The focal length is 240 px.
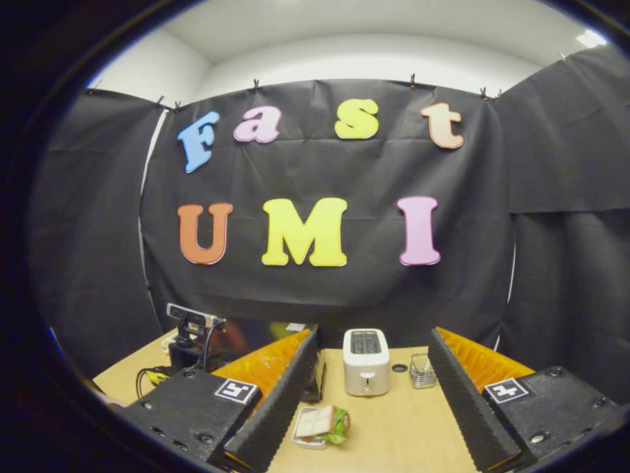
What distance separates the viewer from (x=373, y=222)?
0.86 metres

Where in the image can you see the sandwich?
[322, 422]

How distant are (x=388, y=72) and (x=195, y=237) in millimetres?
1364

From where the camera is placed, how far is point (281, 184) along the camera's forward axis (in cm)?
94.7

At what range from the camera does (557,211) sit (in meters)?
0.43

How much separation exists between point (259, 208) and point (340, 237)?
1.227ft

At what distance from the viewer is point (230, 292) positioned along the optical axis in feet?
3.10

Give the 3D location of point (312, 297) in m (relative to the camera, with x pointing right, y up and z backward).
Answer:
(-0.015, -0.273, -0.886)

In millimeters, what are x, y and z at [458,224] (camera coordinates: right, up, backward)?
(571, 60, -787)

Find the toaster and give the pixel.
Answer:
(366, 372)

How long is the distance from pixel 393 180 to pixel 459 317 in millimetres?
710

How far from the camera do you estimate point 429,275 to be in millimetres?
797

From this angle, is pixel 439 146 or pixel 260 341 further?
pixel 439 146

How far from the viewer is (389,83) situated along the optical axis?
86.4 cm

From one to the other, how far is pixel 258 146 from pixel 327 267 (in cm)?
70.0

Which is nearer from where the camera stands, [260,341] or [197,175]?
[260,341]

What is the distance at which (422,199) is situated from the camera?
31.92 inches

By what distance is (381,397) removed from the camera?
488mm

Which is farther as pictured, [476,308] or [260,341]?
[476,308]
